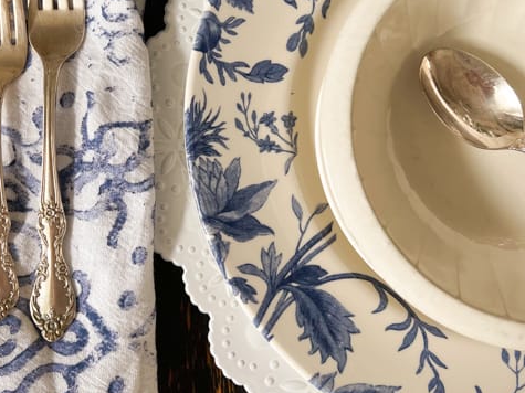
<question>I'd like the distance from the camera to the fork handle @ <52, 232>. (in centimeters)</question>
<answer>48.8</answer>
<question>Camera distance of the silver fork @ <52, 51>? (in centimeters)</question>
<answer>50.5</answer>
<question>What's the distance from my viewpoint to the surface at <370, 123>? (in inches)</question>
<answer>18.4</answer>
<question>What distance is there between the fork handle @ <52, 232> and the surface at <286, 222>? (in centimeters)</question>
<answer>9.4</answer>
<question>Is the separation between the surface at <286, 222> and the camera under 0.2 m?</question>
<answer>no</answer>
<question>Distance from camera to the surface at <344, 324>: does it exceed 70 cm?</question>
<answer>no</answer>
